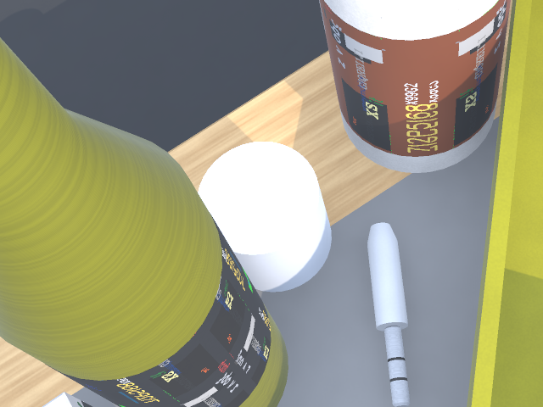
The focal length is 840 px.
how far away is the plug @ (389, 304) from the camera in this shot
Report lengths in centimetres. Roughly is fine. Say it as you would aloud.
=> Thirty-two centimetres.
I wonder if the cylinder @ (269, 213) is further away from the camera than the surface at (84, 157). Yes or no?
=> Yes.
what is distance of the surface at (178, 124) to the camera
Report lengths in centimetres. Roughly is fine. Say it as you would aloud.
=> Ninety-five centimetres.
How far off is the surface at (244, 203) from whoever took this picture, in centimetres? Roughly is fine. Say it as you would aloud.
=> Thirty-one centimetres.
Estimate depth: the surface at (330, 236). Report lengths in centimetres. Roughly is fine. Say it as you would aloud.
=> Thirty-four centimetres.
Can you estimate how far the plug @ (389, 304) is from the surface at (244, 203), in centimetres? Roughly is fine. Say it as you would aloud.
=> Seven centimetres.
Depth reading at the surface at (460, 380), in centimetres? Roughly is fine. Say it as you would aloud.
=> Thirty-one centimetres.
